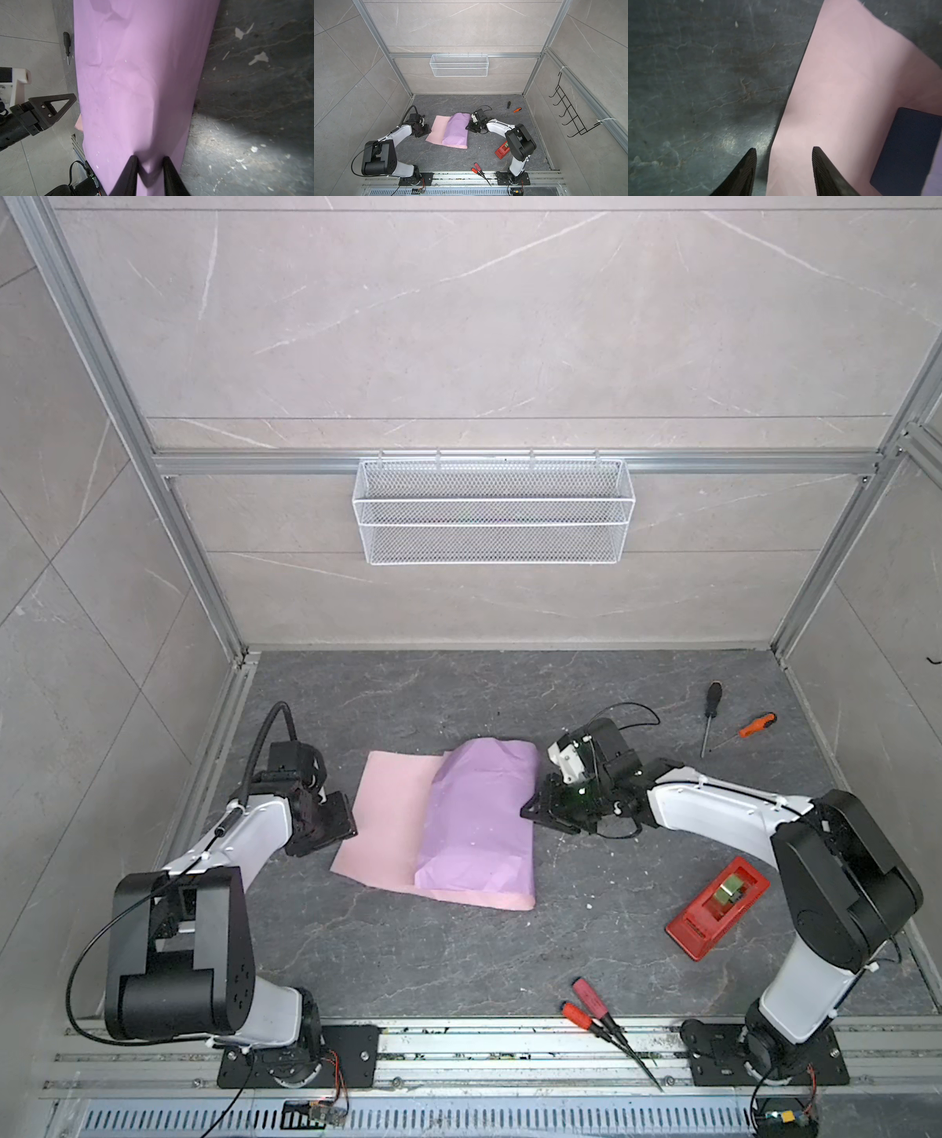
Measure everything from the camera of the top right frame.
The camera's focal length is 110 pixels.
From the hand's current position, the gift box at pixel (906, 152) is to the right.
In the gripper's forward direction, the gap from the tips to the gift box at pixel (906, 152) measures 0.04 m.
